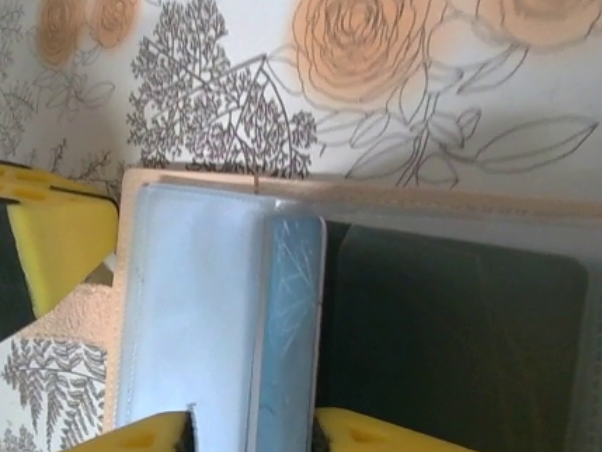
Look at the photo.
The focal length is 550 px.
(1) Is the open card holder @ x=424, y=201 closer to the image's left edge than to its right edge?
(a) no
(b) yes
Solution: a
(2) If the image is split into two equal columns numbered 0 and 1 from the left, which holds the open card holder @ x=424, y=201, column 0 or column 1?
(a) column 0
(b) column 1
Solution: b
